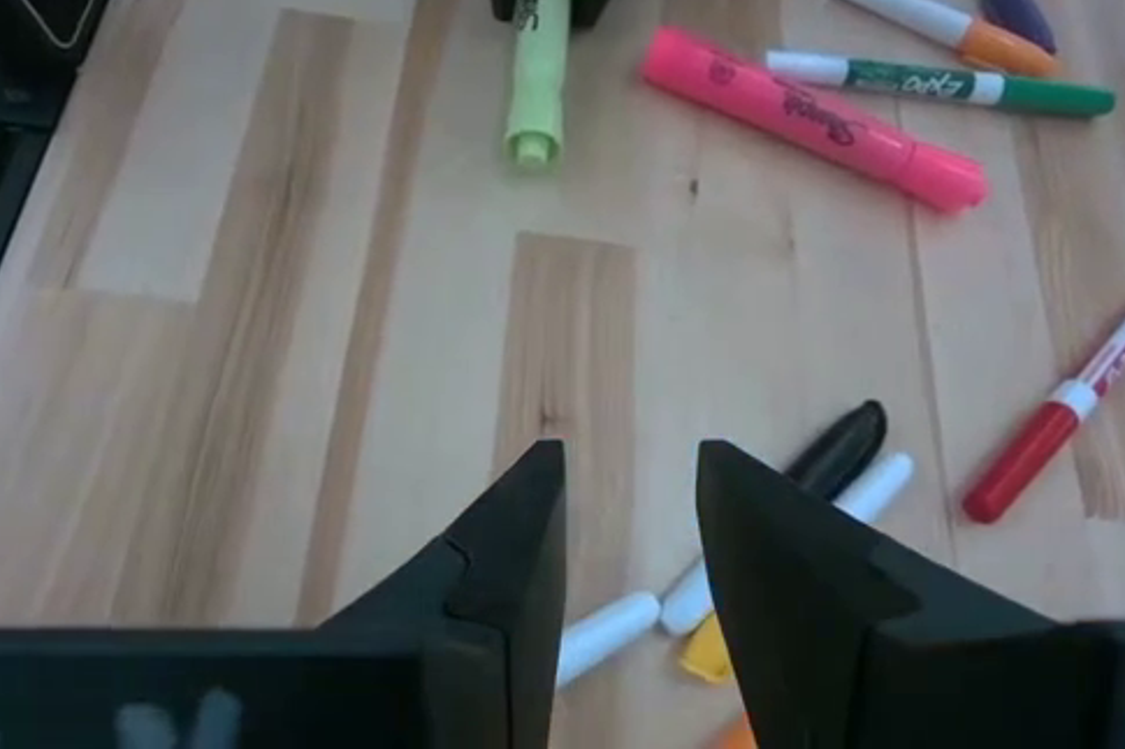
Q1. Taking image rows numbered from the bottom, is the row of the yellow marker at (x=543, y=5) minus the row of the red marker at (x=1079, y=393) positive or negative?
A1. Positive.

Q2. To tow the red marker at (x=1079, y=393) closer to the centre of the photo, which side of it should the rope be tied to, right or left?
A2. Left.

